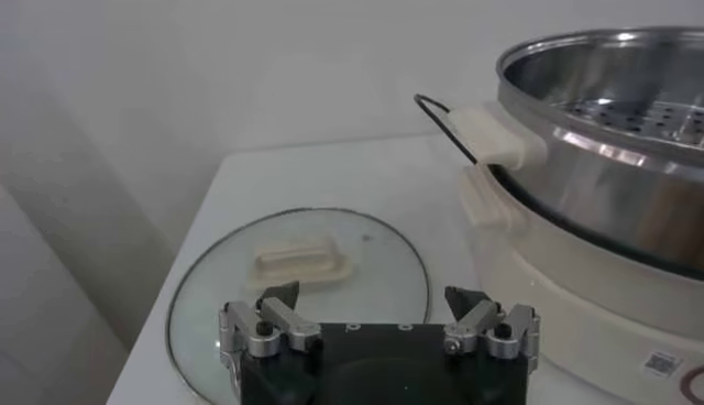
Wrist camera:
Q: In three-dimensional space, how far apart are the point at (189, 18) and the point at (459, 18) (centimetres)?
A: 41.4 cm
Q: The point at (79, 227) — depth (centimetres)?
A: 73.0 cm
Q: the depth at the point at (189, 18) (centimetres)?
A: 53.8 cm
